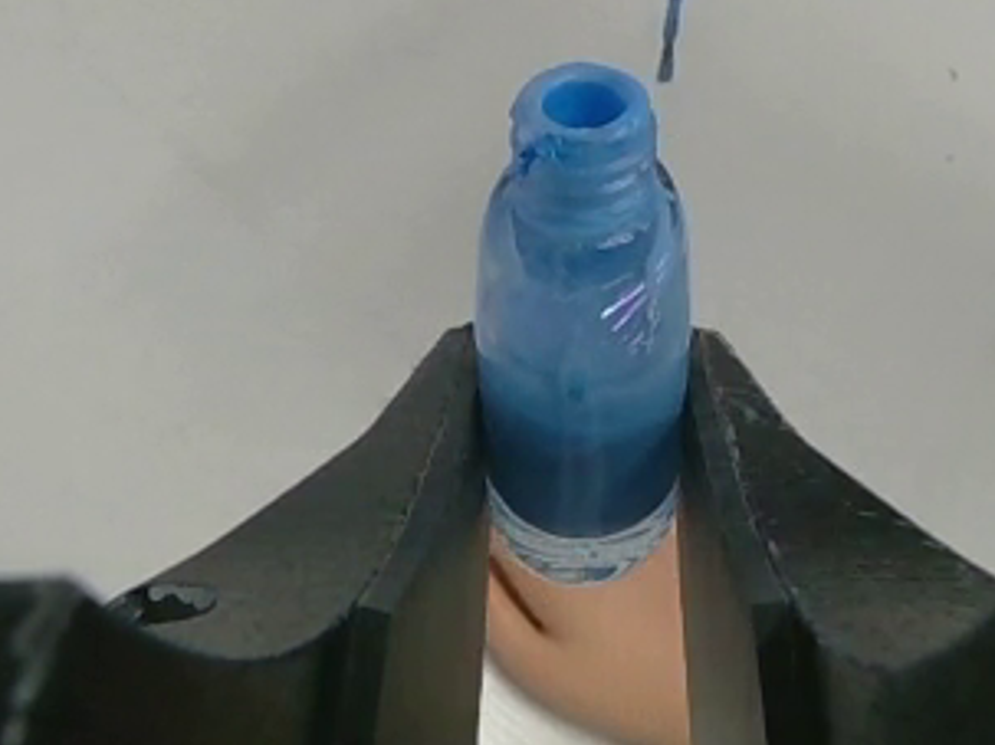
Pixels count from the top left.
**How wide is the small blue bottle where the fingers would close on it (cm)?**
About 1.9 centimetres, judging by the image.

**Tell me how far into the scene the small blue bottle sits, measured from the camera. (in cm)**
Estimated at 10.8 centimetres.

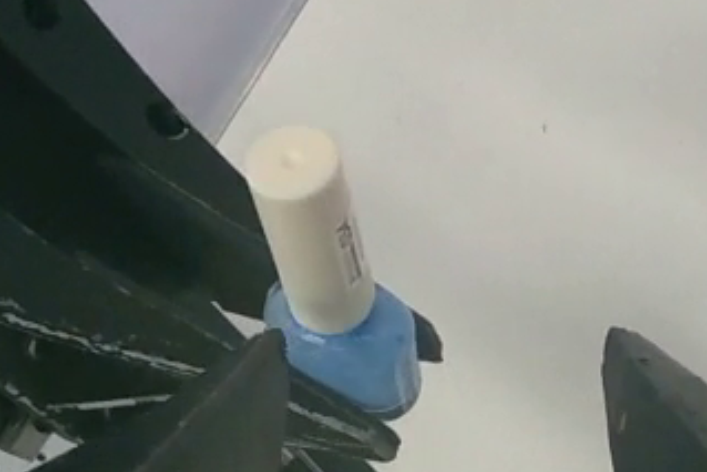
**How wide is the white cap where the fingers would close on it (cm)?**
About 1.4 centimetres, judging by the image.

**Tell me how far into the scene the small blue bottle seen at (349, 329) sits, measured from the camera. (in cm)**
Estimated at 16.7 centimetres.

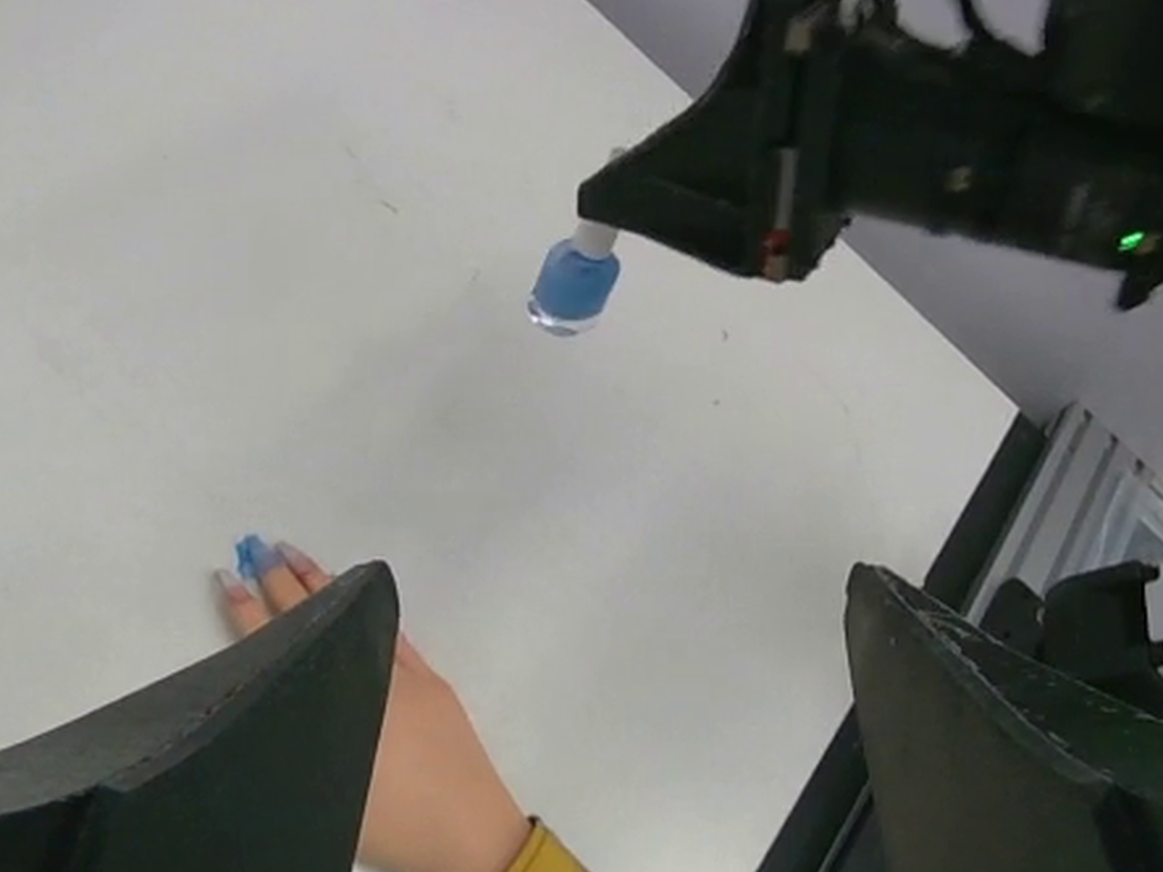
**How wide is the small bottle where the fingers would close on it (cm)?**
About 3.1 centimetres, judging by the image.

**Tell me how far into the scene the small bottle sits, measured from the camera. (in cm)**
Estimated at 42.7 centimetres.

